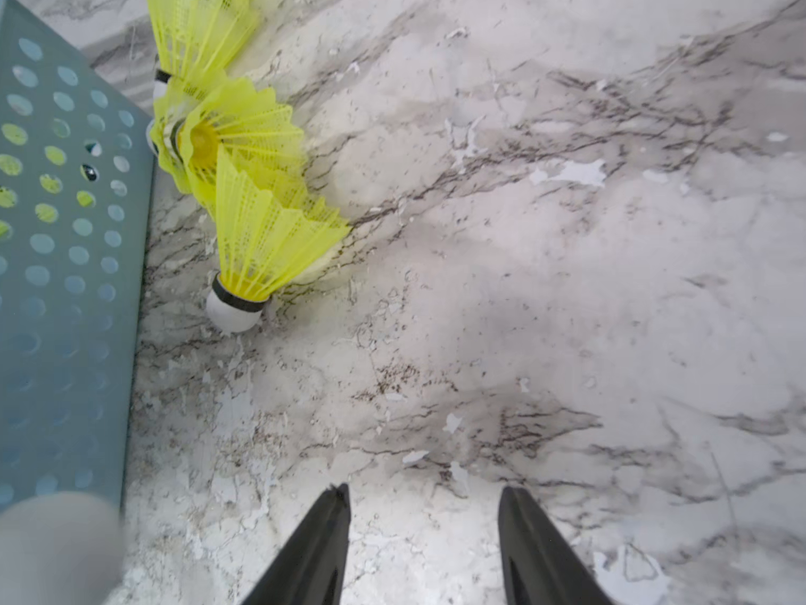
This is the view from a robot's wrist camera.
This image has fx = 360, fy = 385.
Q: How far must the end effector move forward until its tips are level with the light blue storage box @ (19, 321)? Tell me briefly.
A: 71 millimetres more.
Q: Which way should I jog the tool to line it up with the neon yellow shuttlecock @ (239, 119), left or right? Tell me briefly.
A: From what I can see, left.
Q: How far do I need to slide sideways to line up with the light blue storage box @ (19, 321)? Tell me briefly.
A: Just about 170 millimetres to the left.
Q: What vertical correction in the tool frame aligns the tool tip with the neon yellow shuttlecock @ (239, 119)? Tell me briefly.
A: It's 87 millimetres up.
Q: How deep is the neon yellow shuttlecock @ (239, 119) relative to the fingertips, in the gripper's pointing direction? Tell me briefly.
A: Approximately 130 millimetres.
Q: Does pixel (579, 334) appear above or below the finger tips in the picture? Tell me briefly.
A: In the picture, pixel (579, 334) is above the finger tips.
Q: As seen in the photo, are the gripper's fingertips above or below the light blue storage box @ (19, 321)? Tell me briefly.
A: In the photo, the gripper's fingertips are below the light blue storage box @ (19, 321).
